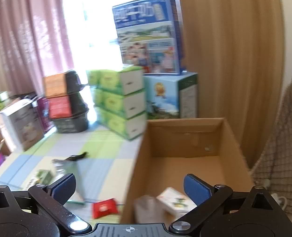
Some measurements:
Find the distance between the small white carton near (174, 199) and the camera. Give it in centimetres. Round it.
The camera is 32 centimetres from the small white carton near (174, 199).
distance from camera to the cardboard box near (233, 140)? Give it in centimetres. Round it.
Approximately 36 centimetres.
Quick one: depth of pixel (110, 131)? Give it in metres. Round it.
Roughly 0.70 metres.
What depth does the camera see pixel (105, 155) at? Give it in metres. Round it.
It's about 0.57 metres away.
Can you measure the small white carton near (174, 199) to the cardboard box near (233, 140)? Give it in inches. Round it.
Roughly 7 inches in a straight line.
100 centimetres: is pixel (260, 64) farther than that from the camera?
No.
